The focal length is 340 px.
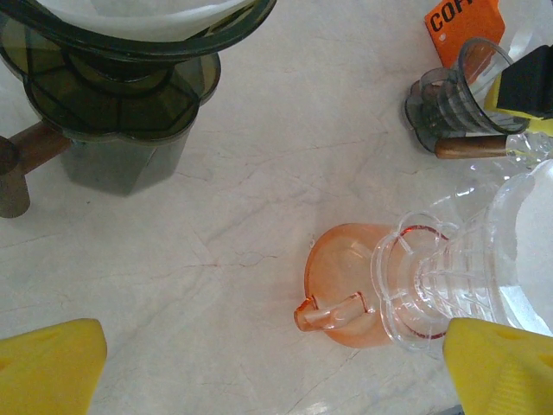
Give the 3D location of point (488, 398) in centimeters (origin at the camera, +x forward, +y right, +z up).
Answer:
(7.6, 4.9, -4.3)

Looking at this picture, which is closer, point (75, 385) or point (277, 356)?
point (75, 385)

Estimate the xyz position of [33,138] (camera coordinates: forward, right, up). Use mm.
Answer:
(154, -109, 32)

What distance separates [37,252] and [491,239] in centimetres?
25.1

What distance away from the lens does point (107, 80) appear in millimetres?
157

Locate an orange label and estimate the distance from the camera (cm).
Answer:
(462, 26), 40.8 cm

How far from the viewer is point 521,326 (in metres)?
0.133

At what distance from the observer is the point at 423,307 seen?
20.9 centimetres

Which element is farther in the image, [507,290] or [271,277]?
[271,277]

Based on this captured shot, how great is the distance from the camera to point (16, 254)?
207mm

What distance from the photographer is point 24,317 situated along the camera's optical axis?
202 millimetres

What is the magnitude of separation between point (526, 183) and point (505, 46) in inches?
12.81

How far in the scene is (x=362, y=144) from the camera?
349 millimetres

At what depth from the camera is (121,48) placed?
91 mm

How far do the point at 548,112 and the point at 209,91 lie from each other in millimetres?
288

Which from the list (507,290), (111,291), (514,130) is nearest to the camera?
(507,290)

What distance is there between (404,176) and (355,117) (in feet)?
0.274

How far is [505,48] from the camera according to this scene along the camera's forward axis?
0.377 meters
